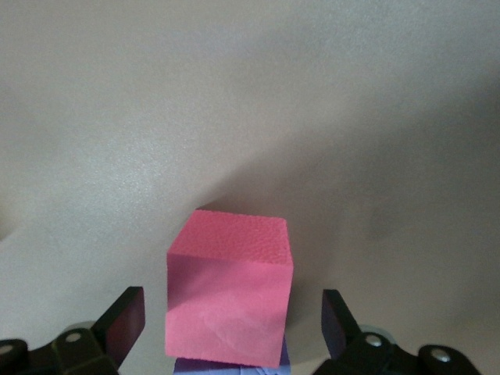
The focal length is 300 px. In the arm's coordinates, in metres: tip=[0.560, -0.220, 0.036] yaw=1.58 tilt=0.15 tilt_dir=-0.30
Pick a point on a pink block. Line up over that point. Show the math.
Pink block: pixel (229, 301)
Where the gripper would land: (233, 305)
Gap right in the image ≈ 0.000 m
Gap up in the image ≈ 0.014 m
Image right, in the arm's axes = (cos(yaw), sin(yaw)) = (cos(1.58), sin(1.58)) = (-0.009, 1.000)
Image up, in the arm's axes = (-sin(yaw), cos(yaw)) = (-1.000, -0.009)
Move = gap right × image right + gap up × image up = 0.000 × (-0.009, 1.000) + 0.014 × (-1.000, -0.009) = (-0.014, 0.000) m
New position = tip + move = (0.560, -0.220) + (-0.014, 0.000) = (0.546, -0.220) m
Distance to move = √((-0.014)² + 0.000²) = 0.014 m
Lined up before the move (within 0.02 m)? 0.014 < 0.02, so yes
